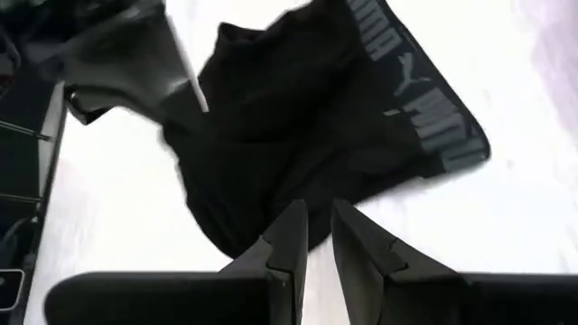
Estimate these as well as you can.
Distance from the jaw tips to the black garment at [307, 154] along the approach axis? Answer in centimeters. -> ~12.7 centimeters
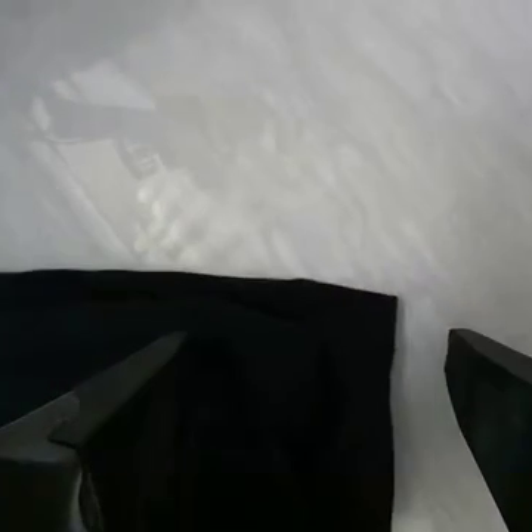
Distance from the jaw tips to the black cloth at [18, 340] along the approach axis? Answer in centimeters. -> ~4.0 centimeters
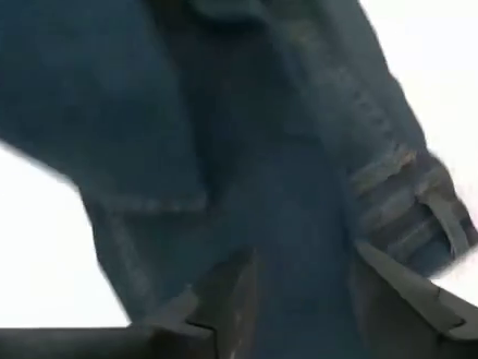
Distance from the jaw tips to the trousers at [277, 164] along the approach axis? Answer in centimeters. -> ~16.6 centimeters
